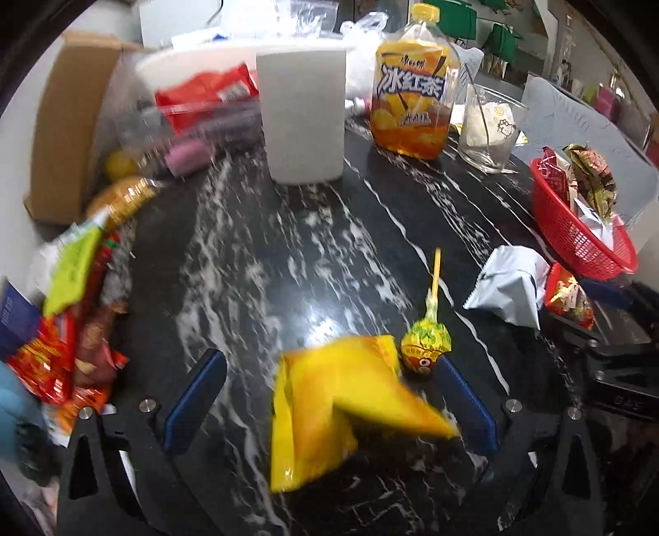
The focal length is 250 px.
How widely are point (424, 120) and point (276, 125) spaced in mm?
162

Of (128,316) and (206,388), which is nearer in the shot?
(206,388)

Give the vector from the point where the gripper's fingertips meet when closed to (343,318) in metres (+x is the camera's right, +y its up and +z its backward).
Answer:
(0.009, 0.012, -0.016)

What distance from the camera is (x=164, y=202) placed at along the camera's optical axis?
220 mm

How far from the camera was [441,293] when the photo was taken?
15.7 centimetres

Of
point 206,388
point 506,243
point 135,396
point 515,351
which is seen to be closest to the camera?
point 206,388

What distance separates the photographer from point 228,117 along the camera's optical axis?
9.61 inches

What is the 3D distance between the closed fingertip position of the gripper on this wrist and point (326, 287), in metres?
0.041

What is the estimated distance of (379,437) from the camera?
107mm

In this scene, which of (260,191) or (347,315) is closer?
(347,315)

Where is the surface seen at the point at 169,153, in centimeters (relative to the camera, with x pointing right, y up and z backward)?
(-18.4, 14.5, -22.2)

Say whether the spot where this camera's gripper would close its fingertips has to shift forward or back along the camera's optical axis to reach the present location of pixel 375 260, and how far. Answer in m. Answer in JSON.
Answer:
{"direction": "forward", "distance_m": 0.043}

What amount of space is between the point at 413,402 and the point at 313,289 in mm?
101

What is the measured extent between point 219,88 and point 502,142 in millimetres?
376

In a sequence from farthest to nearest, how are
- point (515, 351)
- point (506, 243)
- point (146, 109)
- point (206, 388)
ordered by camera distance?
point (146, 109) → point (506, 243) → point (515, 351) → point (206, 388)

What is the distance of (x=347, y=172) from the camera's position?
9.48 inches

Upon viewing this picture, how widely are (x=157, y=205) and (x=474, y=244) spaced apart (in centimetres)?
31.0

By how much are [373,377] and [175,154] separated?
29.2 centimetres

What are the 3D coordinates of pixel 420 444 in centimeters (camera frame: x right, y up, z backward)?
(4.7, -8.4, -10.3)

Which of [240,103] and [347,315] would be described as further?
[240,103]

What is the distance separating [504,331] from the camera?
0.139 meters

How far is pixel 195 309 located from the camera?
0.148 meters

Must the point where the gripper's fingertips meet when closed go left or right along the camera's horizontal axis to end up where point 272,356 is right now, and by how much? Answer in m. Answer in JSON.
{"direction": "left", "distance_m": 0.030}

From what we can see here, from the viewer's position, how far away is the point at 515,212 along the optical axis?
21.9 cm

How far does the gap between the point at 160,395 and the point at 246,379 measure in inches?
2.24

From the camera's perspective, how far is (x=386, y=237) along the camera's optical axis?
186mm

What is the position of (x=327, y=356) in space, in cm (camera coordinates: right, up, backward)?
(-0.1, -2.9, -9.1)
